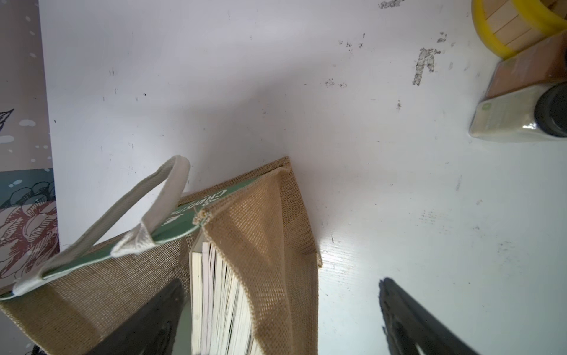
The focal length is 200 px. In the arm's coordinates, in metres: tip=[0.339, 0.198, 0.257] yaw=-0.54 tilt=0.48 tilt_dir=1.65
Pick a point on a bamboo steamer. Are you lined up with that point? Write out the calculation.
Bamboo steamer: pixel (512, 24)
Spot straight below the gripper: (326, 197)
Offset right in the image: about 0.196 m
Offset up in the image: about 0.194 m
Image right, in the arm's axes = (cos(yaw), sin(yaw)) = (cos(-0.54), sin(-0.54)) = (0.858, -0.514)
Image up, in the arm's axes = (-sin(yaw), cos(yaw)) = (0.514, 0.858)
Move = offset right * image right + offset up * image up = 0.196 * (0.858, -0.514) + 0.194 * (0.514, 0.858) = (0.268, 0.066) m
Target = tip + move = (0.339, 0.198) + (0.268, 0.066) = (0.607, 0.264) m
Length of the move = sqrt(0.268^2 + 0.066^2) = 0.276 m
Lined up (within 0.02 m)? 0.276 >= 0.02, so no
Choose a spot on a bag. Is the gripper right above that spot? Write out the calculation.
Bag: pixel (249, 213)
Spot straight below the gripper: (326, 197)
Offset right in the image: about -0.042 m
Offset up in the image: about 0.019 m, after correcting for the viewing angle (in raw pixels, the point is below the landing spot)
Image right, in the arm's axes = (cos(yaw), sin(yaw)) = (cos(-0.54), sin(-0.54)) = (0.858, -0.514)
Image up, in the arm's axes = (-sin(yaw), cos(yaw)) = (0.514, 0.858)
Move = offset right * image right + offset up * image up = -0.042 * (0.858, -0.514) + 0.019 * (0.514, 0.858) = (-0.026, 0.038) m
Target = tip + move = (0.339, 0.198) + (-0.026, 0.038) = (0.313, 0.236) m
Length of the move = sqrt((-0.026)^2 + 0.038^2) = 0.046 m
Lined up (within 0.02 m)? 0.046 >= 0.02, so no
